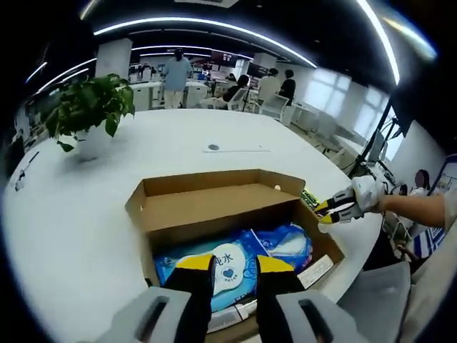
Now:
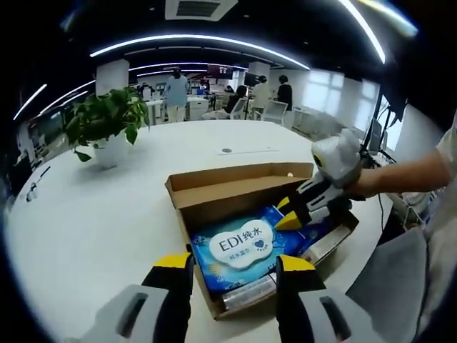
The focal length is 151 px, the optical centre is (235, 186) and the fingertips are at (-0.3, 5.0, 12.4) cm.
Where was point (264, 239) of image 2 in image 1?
[234, 268]
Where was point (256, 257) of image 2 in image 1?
[223, 288]
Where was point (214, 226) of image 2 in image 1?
[182, 247]
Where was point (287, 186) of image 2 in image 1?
[270, 207]
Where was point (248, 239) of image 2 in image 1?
[217, 266]
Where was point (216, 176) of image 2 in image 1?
[195, 181]
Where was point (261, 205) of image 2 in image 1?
[238, 227]
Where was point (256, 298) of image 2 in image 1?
[218, 329]
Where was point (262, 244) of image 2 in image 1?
[231, 273]
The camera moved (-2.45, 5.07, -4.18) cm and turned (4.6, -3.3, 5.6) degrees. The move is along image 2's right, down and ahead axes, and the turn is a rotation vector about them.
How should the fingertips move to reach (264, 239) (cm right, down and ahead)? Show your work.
Match in image 1: (234, 268)
Lens distortion: too large to triangulate
Depth by eye ≈ 23.5 cm
Right of the camera ≈ 4.7 cm
Down from the camera ≈ 8.7 cm
Offset = (right, down, depth) - fingertips = (4.7, 8.7, 23.5) - (-0.3, 5.0, 12.4) = (5.0, 3.7, 11.1) cm
Between the fingers? no
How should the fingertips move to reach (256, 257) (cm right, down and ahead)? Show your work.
Match in image 1: (223, 288)
Lens distortion: too large to triangulate
Depth by eye ≈ 21.1 cm
Right of the camera ≈ 3.2 cm
Down from the camera ≈ 10.8 cm
Offset = (right, down, depth) - fingertips = (3.2, 10.8, 21.1) - (-0.3, 5.0, 12.4) = (3.5, 5.8, 8.7) cm
Between the fingers? no
